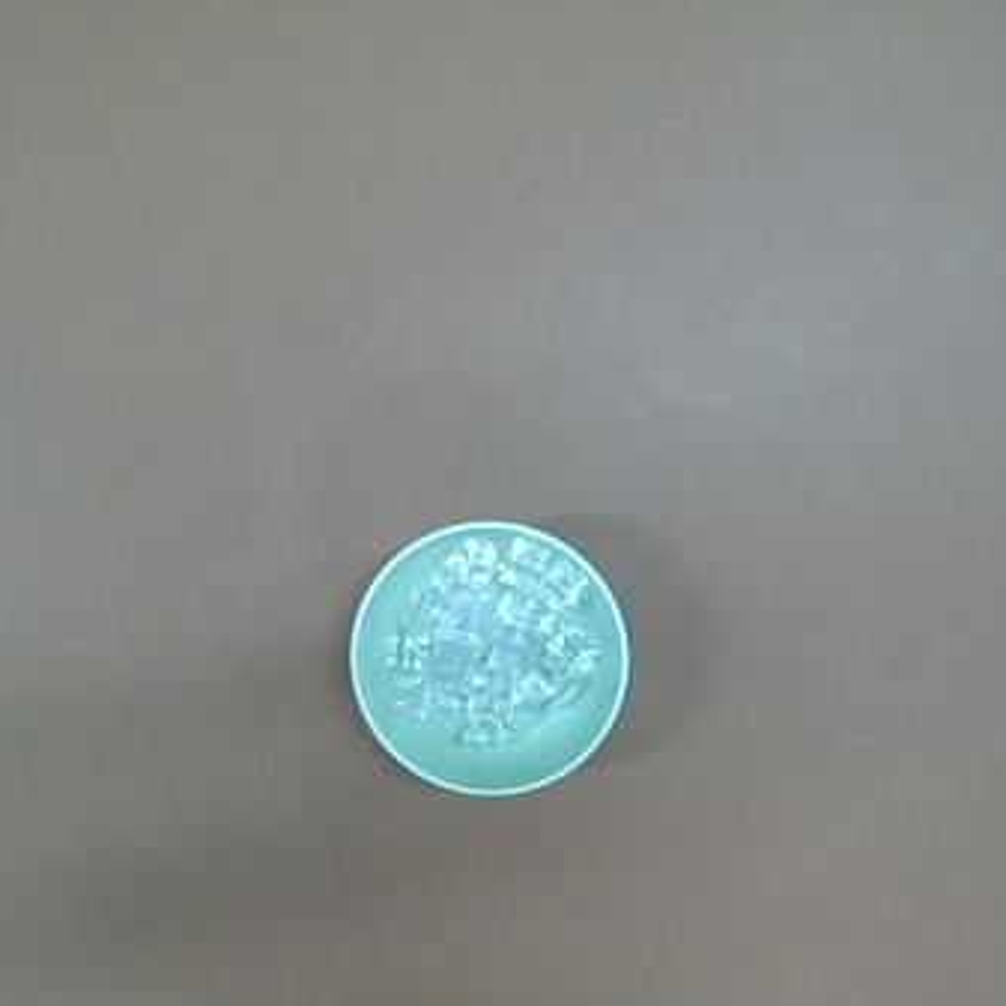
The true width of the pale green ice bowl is 0.136 metres.
